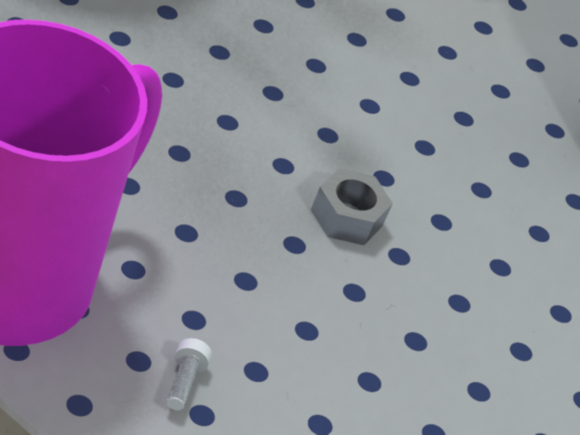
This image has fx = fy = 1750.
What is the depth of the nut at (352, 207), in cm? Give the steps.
Actual size ≈ 3.5 cm
Opposite edges: (318, 193), (384, 220)
Size in pixels = sqrt((384 - 318)^2 + (220 - 193)^2) = 71 px
Depth = focal length * actual size / size in pixels = 1750 * 3.5 / 71 = 86.3 cm
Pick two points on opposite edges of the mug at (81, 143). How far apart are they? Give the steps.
Actual size ≈ 12.9 cm
Opposite edges: (81, 30), (81, 318)
Size in pixels = 318 - 30 = 288 px
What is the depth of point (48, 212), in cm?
69.4
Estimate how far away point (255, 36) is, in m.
0.94
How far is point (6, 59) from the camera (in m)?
0.73
